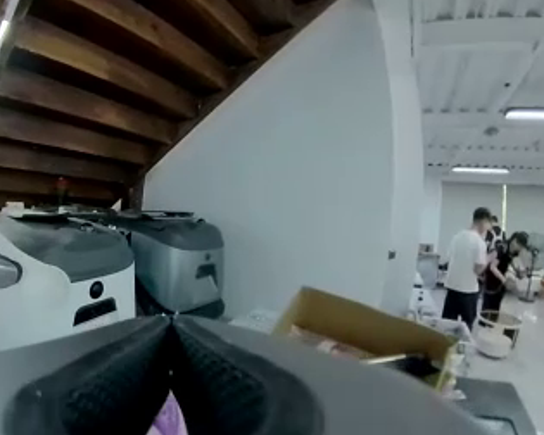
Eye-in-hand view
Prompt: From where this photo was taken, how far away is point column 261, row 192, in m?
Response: about 1.50 m

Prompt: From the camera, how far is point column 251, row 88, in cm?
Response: about 150 cm

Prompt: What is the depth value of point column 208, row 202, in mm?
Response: about 1625 mm

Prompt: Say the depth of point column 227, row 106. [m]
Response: about 1.56 m

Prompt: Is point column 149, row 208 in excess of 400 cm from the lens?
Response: no

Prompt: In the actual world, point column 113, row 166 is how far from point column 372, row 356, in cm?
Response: about 196 cm

